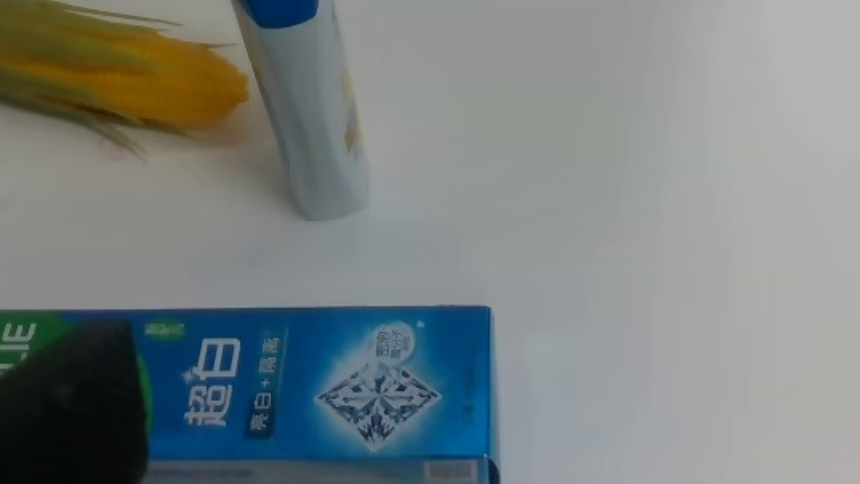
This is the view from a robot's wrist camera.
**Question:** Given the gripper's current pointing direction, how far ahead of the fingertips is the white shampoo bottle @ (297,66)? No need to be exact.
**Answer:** approx. 23 cm

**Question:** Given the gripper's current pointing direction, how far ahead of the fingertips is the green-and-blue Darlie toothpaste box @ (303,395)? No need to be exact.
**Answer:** approx. 19 cm

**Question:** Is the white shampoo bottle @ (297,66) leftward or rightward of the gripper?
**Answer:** left

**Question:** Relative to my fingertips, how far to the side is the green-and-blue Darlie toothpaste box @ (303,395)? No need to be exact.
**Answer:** left 7 cm

